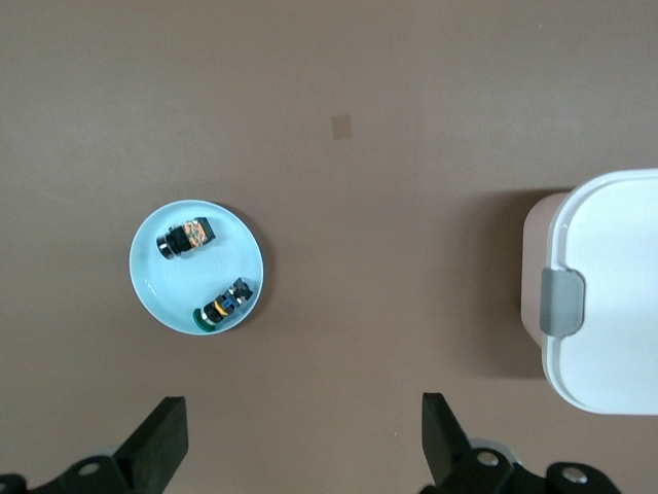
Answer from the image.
If I'm looking through this camera, how far away is the switch at 190,236 (cm)? No need to be exact.
Answer: 52
Depth estimate for the plate at 154,287, please. In cm, please. No need to be exact.
Answer: 56
The spot at pixel 446,74 is how far from the camera (cm)? No need to be exact.
Answer: 49
Work out how much farther the spot at pixel 370,421 lies from the camera than the spot at pixel 609,331 does. In cm, please. No need to be exact.
Answer: 20
200 cm: is the spot at pixel 56,451 farther than that from the camera?
Answer: No.
Let me know the depth of the spot at pixel 437,315. In cm, please. No need to be exact.
Answer: 54
How far away from the viewer does the spot at pixel 319,341 sit (cm)? No need to be exact.
Answer: 56
